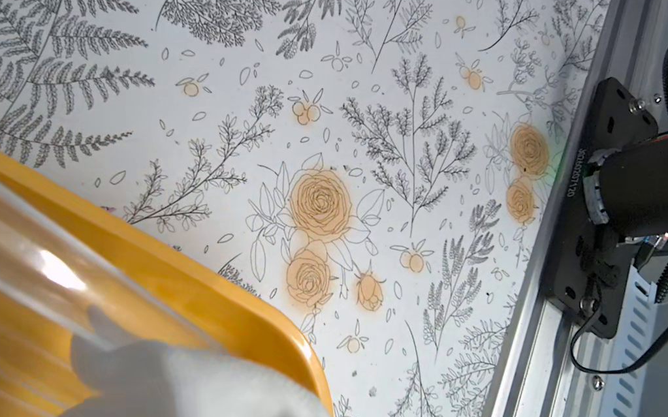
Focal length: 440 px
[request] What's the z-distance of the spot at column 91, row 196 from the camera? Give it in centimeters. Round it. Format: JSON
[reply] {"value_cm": 20}
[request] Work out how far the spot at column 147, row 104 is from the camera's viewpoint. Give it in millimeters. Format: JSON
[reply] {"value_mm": 216}
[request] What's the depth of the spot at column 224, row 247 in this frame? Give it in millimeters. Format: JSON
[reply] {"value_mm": 223}
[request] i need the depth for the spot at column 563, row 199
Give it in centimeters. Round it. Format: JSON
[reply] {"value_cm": 35}
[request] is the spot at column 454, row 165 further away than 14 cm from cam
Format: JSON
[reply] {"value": true}
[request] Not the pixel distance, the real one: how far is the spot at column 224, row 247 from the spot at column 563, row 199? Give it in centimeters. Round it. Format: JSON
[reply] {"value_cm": 26}
